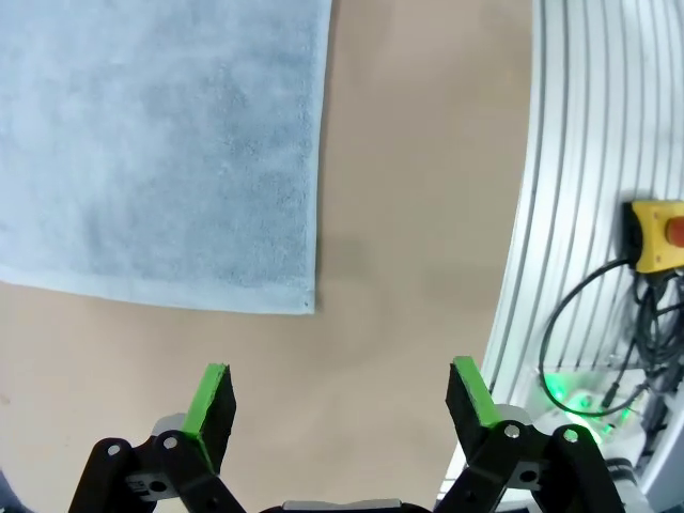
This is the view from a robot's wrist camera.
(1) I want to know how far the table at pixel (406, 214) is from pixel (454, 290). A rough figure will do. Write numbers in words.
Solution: Sixty-three millimetres.
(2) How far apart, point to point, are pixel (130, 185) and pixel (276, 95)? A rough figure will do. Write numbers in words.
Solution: One hundred twenty-two millimetres.
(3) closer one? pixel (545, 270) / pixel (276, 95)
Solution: Pixel (276, 95).
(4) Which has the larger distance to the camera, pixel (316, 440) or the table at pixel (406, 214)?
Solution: Pixel (316, 440).
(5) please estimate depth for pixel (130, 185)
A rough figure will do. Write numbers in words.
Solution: Two hundred forty-seven millimetres.
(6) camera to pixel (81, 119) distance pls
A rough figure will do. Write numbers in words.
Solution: Two hundred thirty-four millimetres.
